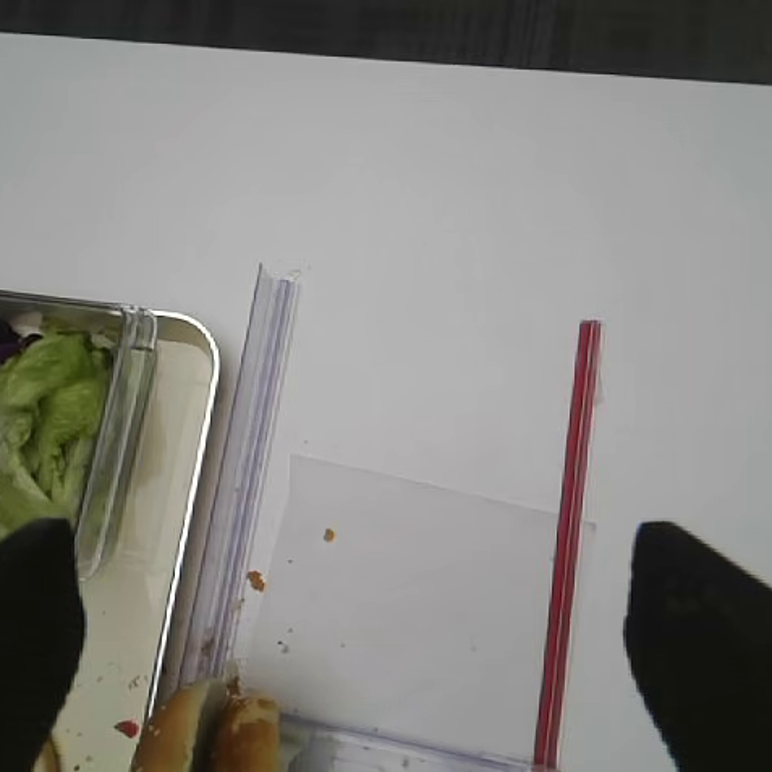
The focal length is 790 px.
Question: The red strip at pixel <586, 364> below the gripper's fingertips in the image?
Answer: No

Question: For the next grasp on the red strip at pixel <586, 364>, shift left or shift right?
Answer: Right

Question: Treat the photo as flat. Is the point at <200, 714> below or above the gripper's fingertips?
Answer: Below

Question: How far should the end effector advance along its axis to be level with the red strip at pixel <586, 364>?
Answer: ~0.278 m

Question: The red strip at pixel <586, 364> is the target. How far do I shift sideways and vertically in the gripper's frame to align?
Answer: 0.121 m right, 0.076 m down

